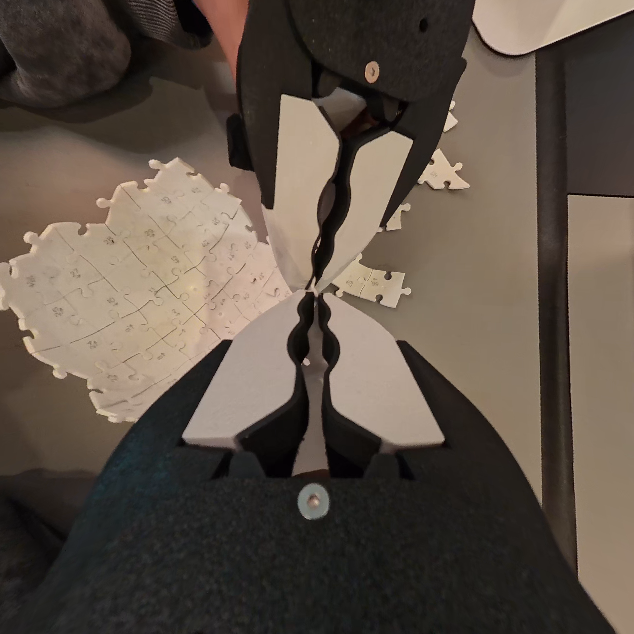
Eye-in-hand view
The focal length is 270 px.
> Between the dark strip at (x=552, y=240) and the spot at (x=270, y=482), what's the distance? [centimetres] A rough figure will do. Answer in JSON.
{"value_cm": 27}
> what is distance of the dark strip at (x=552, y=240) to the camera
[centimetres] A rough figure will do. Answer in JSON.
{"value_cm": 21}
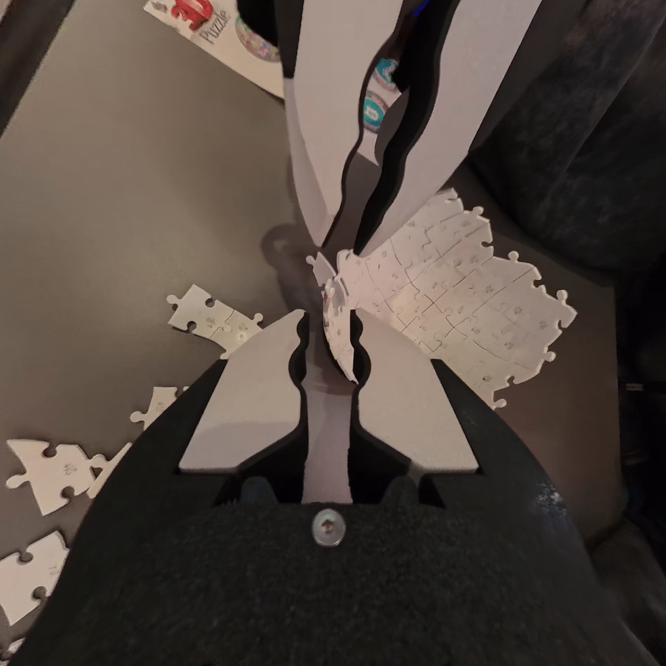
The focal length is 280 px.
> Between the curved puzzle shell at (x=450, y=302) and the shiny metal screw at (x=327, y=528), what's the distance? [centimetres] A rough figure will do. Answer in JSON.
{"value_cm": 18}
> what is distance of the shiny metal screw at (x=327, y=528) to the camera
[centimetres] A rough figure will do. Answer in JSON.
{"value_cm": 5}
